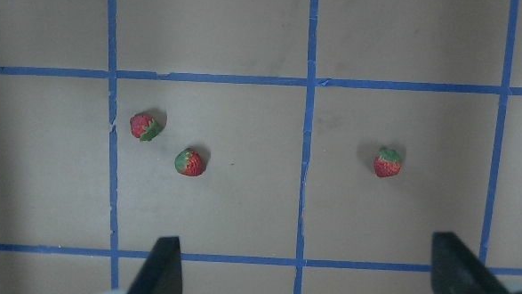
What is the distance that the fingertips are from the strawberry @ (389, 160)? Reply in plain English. The separation between the fingertips and the strawberry @ (389, 160) measures 14.0 inches.
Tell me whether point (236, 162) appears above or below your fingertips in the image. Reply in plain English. In the image, point (236, 162) is above the fingertips.
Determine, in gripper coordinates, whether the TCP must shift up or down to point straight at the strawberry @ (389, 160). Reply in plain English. To aim directly at the strawberry @ (389, 160), the end effector must shift, in its own frame, down.
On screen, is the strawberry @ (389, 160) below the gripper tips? No.
